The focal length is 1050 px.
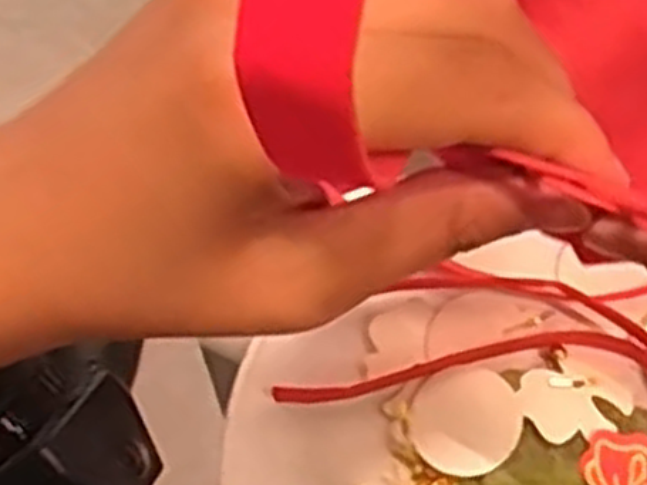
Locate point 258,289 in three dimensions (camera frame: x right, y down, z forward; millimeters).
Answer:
(-12, 9, 198)

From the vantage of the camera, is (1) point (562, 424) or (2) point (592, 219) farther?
(1) point (562, 424)

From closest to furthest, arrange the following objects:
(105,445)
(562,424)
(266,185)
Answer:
(266,185) < (105,445) < (562,424)

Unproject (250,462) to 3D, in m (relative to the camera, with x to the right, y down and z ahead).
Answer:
(-0.027, 0.082, 0.399)

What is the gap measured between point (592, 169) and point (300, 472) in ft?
0.771

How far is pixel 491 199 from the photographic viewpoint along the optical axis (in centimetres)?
20.1

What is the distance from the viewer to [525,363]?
0.411 metres

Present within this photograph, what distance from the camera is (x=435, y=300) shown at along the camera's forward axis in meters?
0.418

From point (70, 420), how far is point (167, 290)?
80 millimetres

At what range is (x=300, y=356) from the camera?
0.409m

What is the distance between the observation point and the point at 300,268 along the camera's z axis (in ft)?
0.652

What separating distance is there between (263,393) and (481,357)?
0.085 metres

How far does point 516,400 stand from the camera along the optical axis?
400 mm

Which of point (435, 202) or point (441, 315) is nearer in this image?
point (435, 202)

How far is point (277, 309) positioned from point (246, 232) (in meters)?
0.019

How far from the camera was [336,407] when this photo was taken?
40.7cm

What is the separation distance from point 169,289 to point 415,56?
0.062m

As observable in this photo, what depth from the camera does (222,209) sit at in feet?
0.610

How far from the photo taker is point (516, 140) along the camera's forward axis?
0.187m

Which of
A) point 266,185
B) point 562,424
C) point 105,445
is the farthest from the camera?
point 562,424

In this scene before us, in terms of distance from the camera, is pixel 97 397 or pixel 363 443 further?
pixel 363 443

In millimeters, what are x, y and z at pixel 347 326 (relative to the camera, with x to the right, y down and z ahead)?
(10, 32, 410)

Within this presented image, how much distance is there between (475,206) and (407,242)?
15mm
